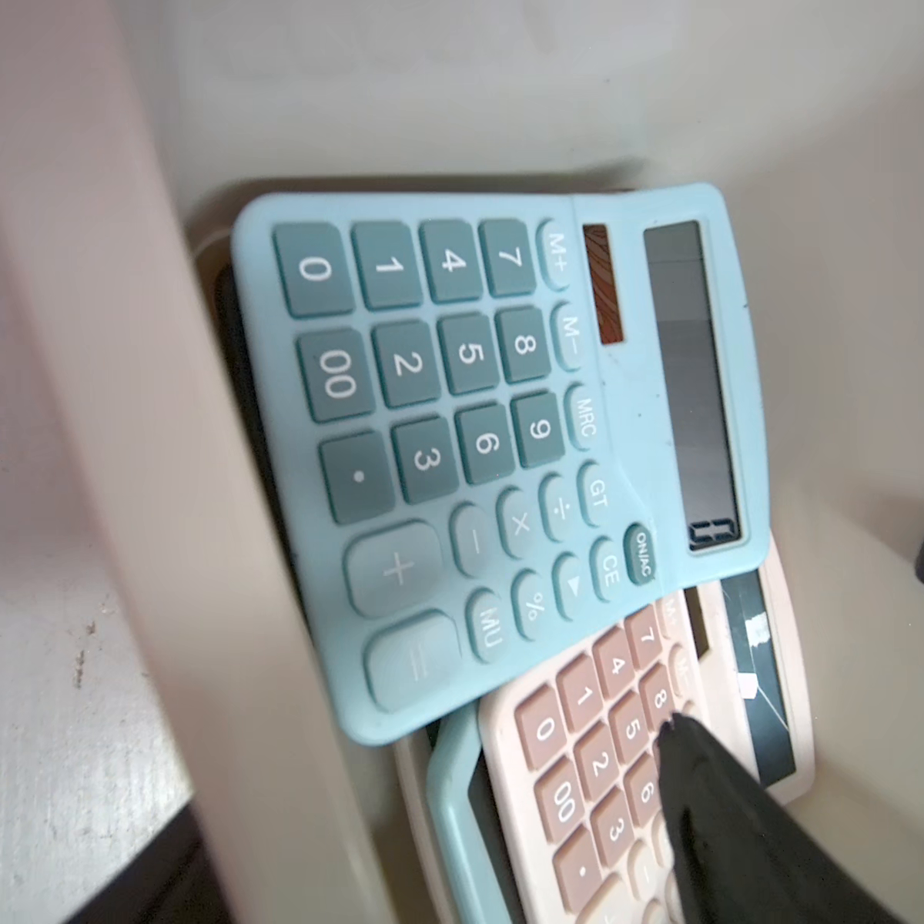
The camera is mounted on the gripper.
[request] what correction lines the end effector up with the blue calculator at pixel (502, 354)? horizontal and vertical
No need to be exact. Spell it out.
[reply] One centimetre to the right, then five centimetres up
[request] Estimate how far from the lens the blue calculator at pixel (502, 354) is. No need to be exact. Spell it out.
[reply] Thirteen centimetres
